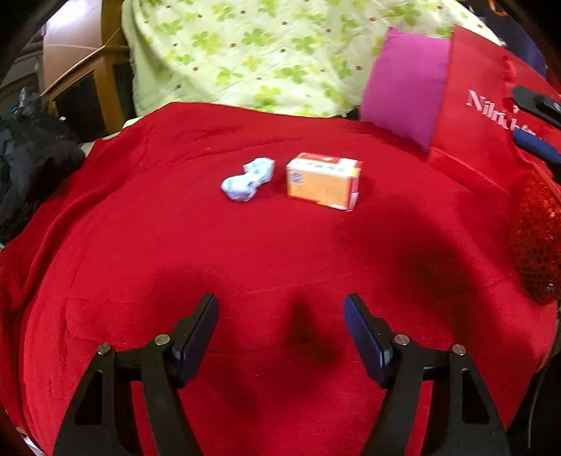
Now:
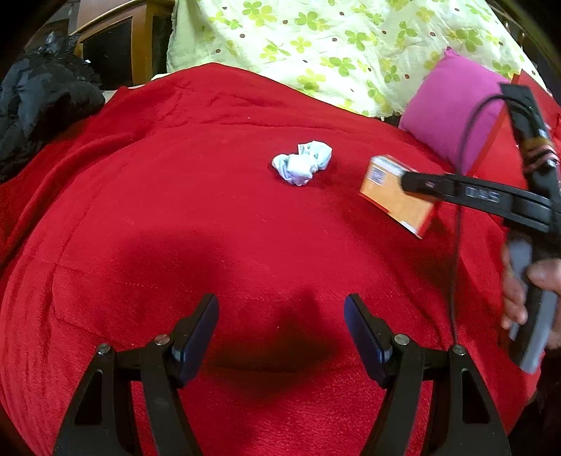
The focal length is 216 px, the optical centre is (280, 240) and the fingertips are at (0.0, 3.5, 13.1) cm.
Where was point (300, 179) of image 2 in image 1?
[245, 196]
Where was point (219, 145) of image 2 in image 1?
[181, 181]
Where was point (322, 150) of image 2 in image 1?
[262, 165]
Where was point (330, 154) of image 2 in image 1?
[272, 166]
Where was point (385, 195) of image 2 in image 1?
[308, 190]
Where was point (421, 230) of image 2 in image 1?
[349, 206]
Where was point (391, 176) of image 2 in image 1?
[307, 174]
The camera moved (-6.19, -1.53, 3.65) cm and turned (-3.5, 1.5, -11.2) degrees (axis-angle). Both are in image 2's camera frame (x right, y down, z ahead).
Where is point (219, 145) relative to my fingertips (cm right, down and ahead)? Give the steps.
Same point in image 1: (181, 181)
Lens distortion: too large to triangulate
Depth ≈ 27.9 cm
Right of the camera ≈ -8.7 cm
Down from the camera ≈ -13.6 cm
From the fingertips = (right, down, depth) − fingertips = (-8.7, -13.6, 27.9) − (0.0, 3.5, 13.1) = (-8.7, -17.1, 14.8) cm
Between the fingers? no
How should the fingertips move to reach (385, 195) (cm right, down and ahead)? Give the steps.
Same point in image 1: (308, 190)
Lens distortion: too large to triangulate
Depth ≈ 20.8 cm
Right of the camera ≈ 11.2 cm
Down from the camera ≈ -4.9 cm
From the fingertips = (right, down, depth) − fingertips = (11.2, -4.9, 20.8) − (0.0, 3.5, 13.1) = (11.2, -8.4, 7.7) cm
Between the fingers? no
